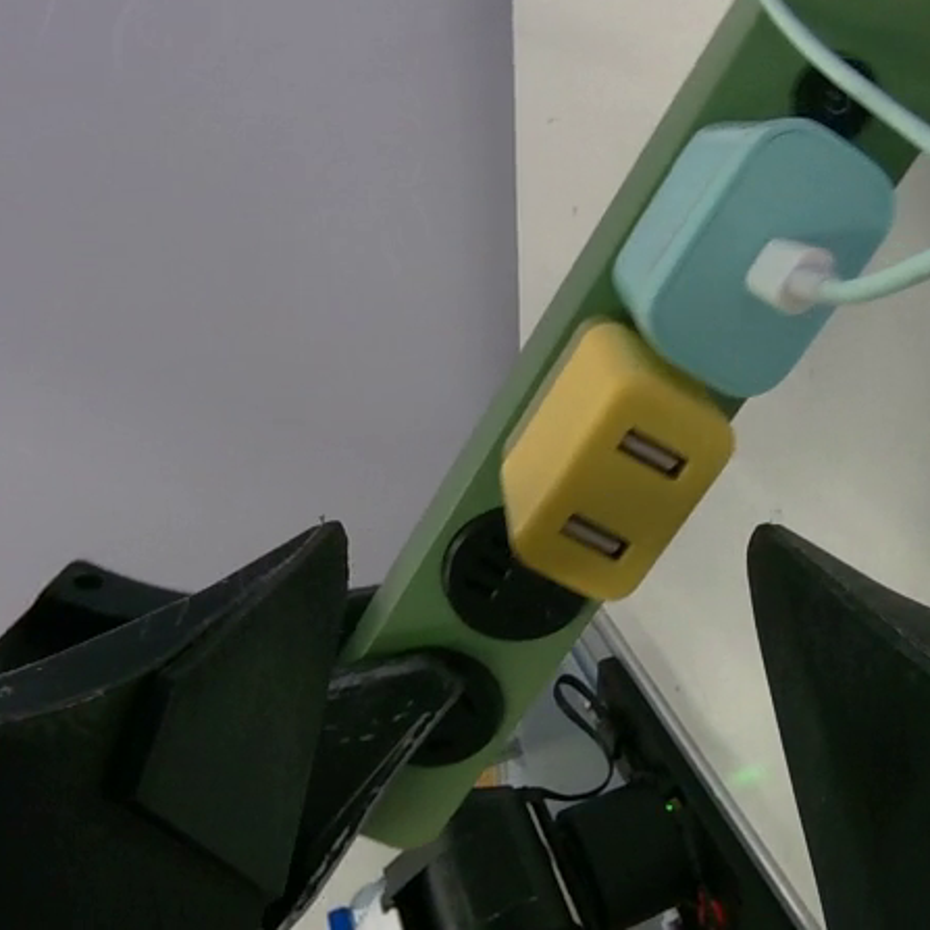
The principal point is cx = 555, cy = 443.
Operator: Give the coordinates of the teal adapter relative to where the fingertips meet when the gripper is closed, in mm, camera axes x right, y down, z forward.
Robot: [32, -54, -28]
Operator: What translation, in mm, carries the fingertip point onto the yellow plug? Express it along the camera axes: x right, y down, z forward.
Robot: [12, -17, -17]
